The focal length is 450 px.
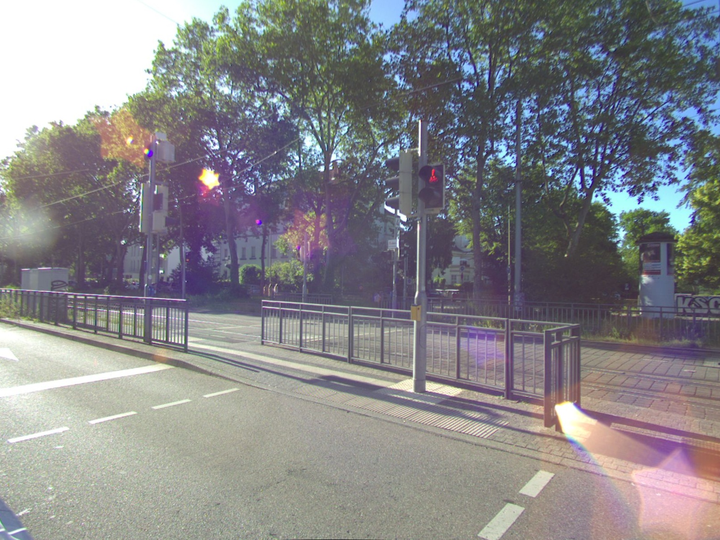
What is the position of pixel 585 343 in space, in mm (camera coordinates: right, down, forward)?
(5512, 1752, 11323)

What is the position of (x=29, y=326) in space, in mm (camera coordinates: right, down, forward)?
(-9502, 1591, 12420)

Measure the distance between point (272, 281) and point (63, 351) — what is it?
154 ft

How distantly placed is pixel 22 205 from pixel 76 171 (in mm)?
7297

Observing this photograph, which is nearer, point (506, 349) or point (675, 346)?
point (506, 349)

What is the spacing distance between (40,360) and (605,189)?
28.3 metres

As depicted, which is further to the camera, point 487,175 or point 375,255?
point 375,255

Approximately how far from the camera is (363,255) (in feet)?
159

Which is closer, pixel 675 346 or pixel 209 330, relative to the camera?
pixel 675 346

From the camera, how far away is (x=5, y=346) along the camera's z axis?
948cm

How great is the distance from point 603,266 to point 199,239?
38.2 m

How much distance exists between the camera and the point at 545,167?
975 inches

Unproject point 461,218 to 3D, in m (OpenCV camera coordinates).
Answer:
(9.78, -4.91, 44.11)

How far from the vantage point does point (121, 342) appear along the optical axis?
941 centimetres

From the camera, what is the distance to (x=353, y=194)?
32.9 m

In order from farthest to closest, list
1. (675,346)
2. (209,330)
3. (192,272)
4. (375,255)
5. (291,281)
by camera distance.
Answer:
(291,281) > (375,255) > (192,272) > (209,330) > (675,346)

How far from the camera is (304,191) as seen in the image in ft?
114

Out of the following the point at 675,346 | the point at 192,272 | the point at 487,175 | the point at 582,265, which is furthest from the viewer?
the point at 192,272

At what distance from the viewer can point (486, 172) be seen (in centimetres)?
2391

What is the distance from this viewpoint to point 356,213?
2844 cm

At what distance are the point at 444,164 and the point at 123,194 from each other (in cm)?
5958

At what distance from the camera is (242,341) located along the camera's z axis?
1001cm

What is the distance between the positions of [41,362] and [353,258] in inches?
1661
